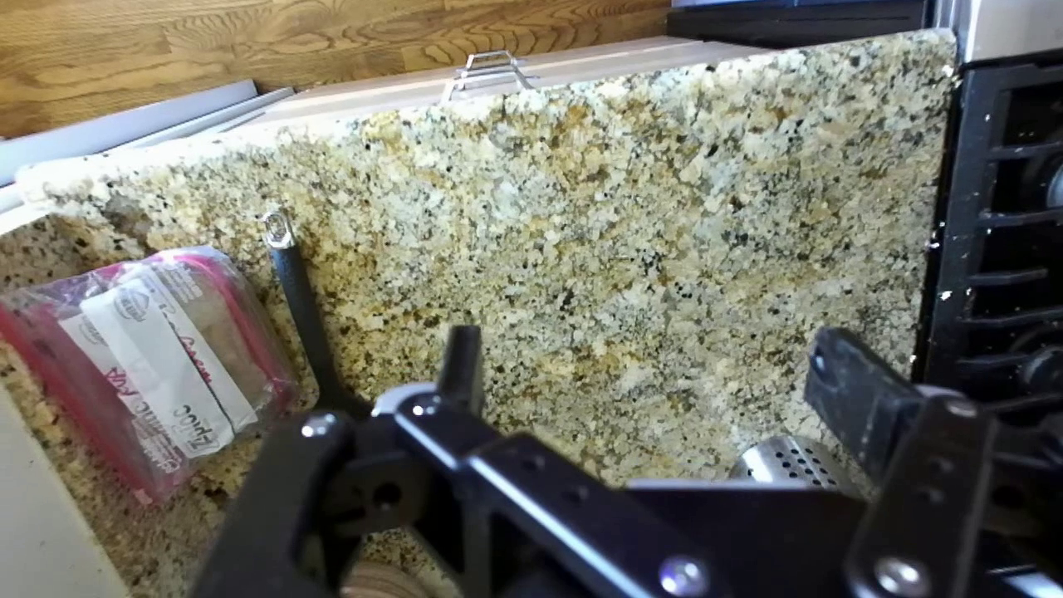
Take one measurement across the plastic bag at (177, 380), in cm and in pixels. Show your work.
Actual size ≈ 17.1 cm
Edge pixels: (95, 270), (224, 444)
Size in the image = √((224 − 95)² + (444 − 270)²) = 217 px
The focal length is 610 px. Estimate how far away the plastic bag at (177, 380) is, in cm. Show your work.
Depth = focal length × actual size / size in the image = 610 × 17.1 / 217 = 48.1 cm
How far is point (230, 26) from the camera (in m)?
1.233
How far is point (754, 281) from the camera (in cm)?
57.6
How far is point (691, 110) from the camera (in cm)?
50.2
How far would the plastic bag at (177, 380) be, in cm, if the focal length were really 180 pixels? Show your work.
Depth = focal length × actual size / size in the image = 180 × 17.1 / 217 = 14.2 cm
